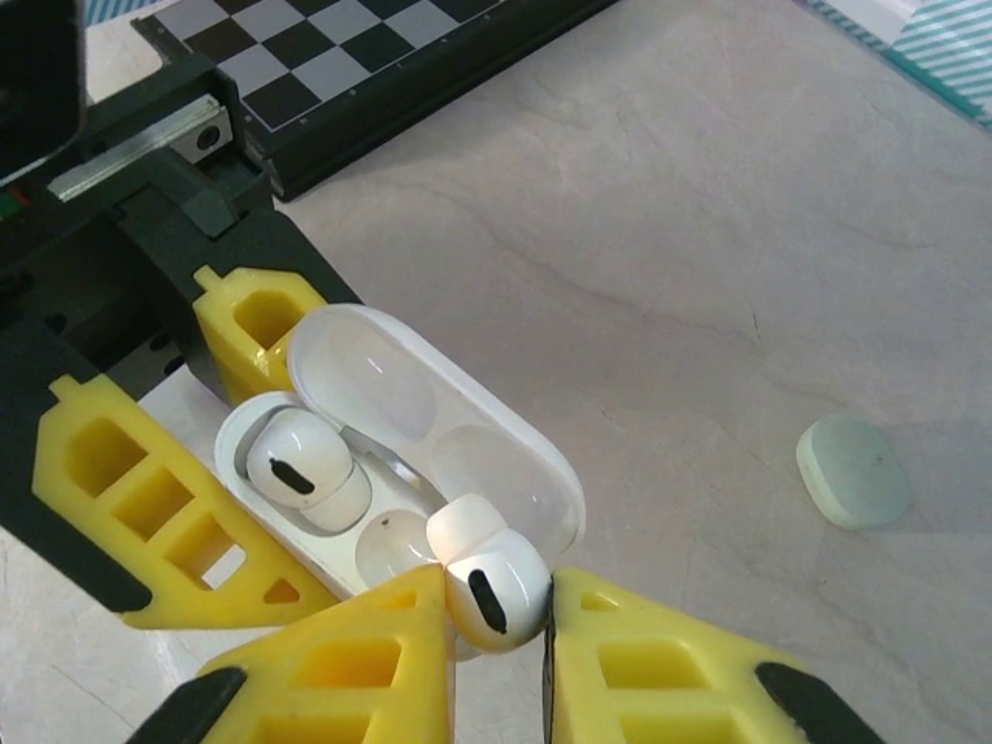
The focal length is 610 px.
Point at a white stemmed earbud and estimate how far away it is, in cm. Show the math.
Location: (304, 468)
Opposite edges: (260, 435), (368, 507)
Size in the image = √((368 − 260)² + (507 − 435)²) = 130 px
Real size ≈ 2.1 cm
Distance from the camera = focal length × real size / size in the image = 610 × 2.1 / 130 = 9.9 cm
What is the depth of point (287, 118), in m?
0.393
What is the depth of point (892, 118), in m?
0.453
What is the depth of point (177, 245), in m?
0.110
